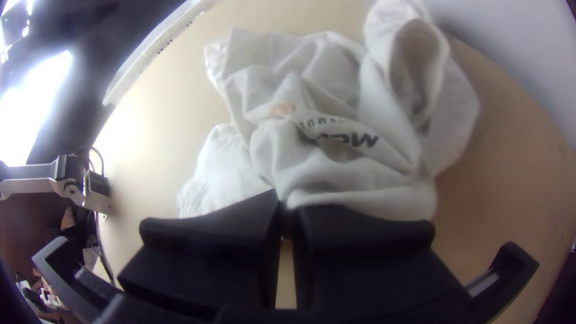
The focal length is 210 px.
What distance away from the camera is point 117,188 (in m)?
0.307

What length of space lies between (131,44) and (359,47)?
1.031m

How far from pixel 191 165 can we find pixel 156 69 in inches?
14.09

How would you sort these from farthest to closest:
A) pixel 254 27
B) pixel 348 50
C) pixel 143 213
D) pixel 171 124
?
pixel 254 27 → pixel 171 124 → pixel 143 213 → pixel 348 50

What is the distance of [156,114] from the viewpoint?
13.86 inches

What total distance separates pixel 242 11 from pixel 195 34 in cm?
13.7

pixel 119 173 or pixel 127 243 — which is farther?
pixel 119 173

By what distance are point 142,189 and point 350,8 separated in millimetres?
495

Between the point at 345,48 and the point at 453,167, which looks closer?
the point at 453,167

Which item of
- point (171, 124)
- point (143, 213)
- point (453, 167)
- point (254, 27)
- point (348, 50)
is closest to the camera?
point (453, 167)

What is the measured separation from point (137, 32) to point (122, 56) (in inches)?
5.56

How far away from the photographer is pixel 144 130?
1.132 feet

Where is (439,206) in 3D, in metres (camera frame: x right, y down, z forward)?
(0.149, 0.068, 0.155)

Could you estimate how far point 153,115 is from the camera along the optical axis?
1.162 ft

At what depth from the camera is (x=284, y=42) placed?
0.265 m

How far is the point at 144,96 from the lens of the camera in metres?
0.408

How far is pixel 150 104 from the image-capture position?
14.89 inches

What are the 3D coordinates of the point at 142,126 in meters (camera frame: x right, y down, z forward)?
(-0.307, -0.024, 0.354)

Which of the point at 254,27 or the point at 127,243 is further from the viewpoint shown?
the point at 254,27

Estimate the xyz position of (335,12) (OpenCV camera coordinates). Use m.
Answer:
(0.086, -0.232, 0.325)

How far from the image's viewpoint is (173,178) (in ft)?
0.878

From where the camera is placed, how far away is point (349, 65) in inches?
8.61

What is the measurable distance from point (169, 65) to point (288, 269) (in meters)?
0.491
